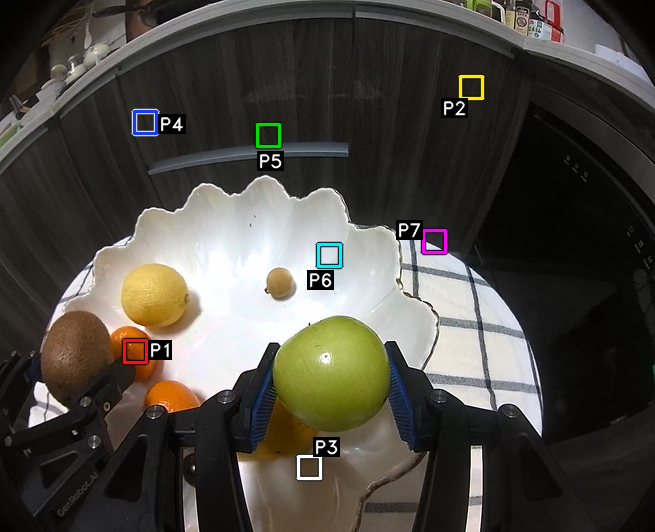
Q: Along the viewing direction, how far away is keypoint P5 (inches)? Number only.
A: 20.1
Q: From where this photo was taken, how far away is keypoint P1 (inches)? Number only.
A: 5.6
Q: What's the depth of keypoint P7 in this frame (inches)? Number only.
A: 29.5
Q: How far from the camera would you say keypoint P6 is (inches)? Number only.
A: 7.7
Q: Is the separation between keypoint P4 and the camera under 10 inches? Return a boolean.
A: false
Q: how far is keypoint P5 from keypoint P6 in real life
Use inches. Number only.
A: 18.7
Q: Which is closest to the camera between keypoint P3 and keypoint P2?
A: keypoint P3
